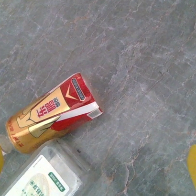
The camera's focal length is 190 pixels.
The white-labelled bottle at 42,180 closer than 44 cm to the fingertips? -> yes
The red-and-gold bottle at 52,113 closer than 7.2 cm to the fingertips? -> no
